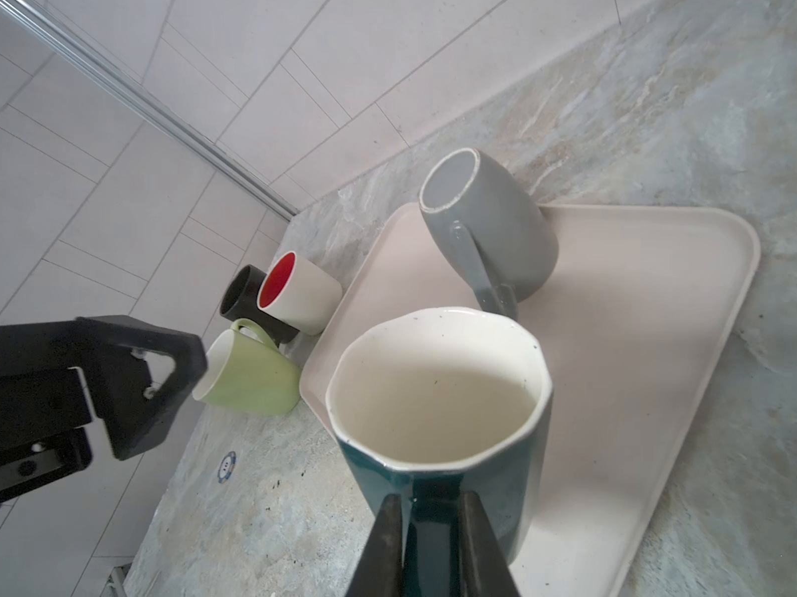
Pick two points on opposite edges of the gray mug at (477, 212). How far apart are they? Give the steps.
Physical size ≈ 11.9 cm
Edges: (441, 161), (534, 291)
Size in pixels = √((534 − 441)² + (291 − 161)²) = 160 px
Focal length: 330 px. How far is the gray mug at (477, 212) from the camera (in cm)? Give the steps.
Distance from the camera = focal length × physical size / size in pixels = 330 × 11.9 / 160 = 24.5 cm
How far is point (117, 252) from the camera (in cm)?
61.9
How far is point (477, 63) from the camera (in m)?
0.46
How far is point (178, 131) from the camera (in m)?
0.68
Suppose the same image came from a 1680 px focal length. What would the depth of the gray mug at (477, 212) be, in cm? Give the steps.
Distance from the camera = focal length × physical size / size in pixels = 1680 × 11.9 / 160 = 125.0 cm
